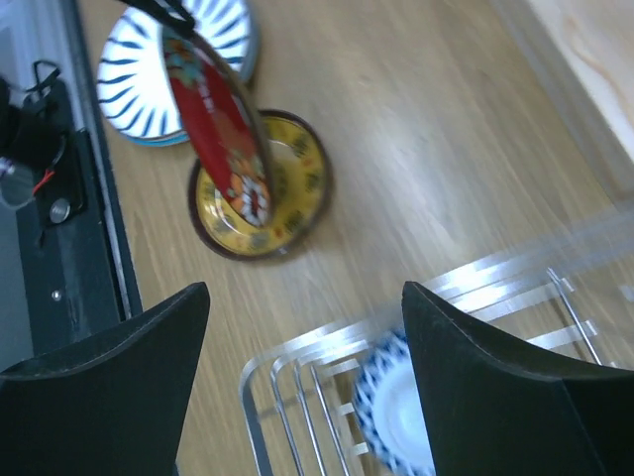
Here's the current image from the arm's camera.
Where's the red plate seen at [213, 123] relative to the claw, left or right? left
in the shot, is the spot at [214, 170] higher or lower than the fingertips higher
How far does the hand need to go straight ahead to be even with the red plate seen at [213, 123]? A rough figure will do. 18 cm
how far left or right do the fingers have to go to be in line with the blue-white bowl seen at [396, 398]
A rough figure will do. right: 5 cm
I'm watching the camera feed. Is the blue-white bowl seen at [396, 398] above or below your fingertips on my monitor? below
